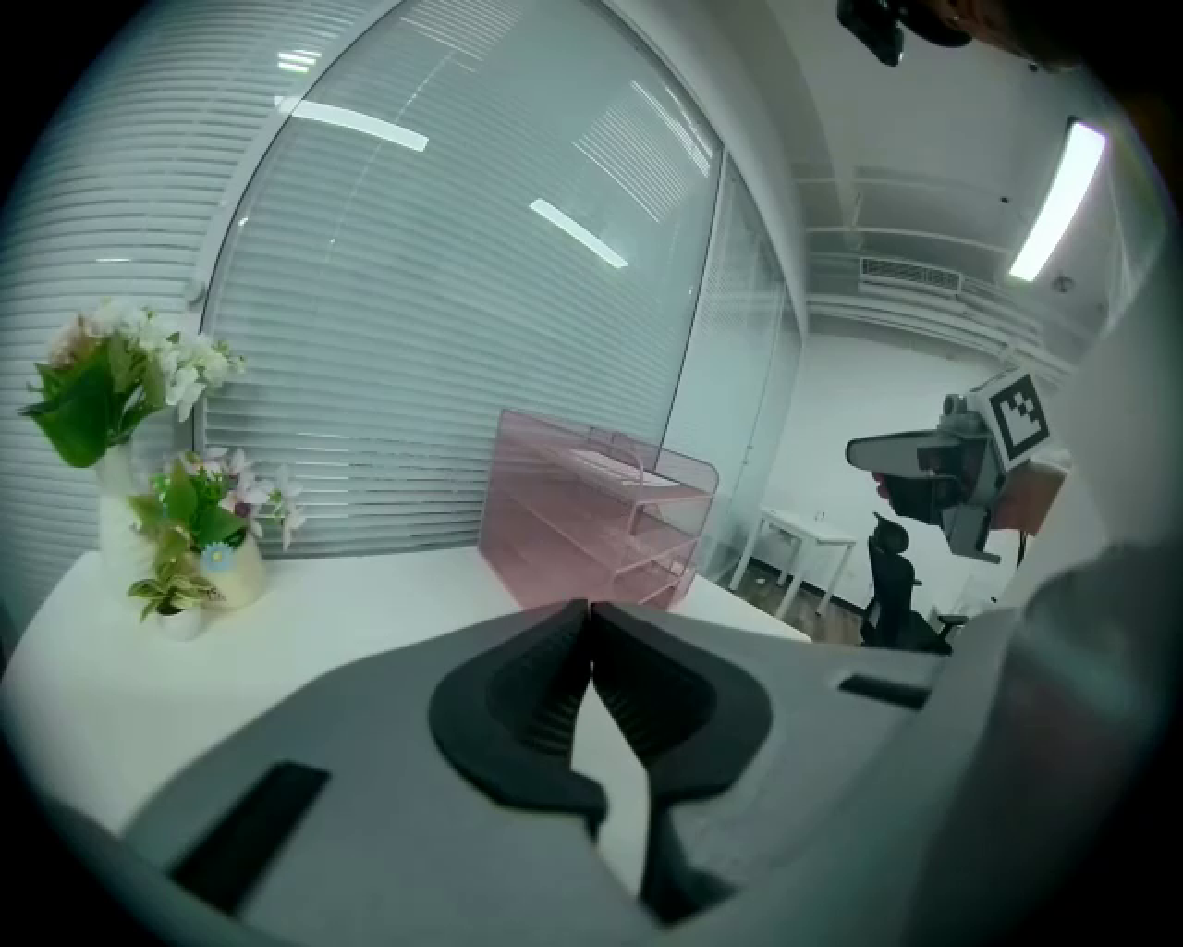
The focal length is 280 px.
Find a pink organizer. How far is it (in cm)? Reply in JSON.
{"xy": [594, 515], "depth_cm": 32.3}
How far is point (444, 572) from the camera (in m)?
0.422
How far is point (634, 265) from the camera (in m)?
0.632
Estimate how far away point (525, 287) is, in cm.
46.8
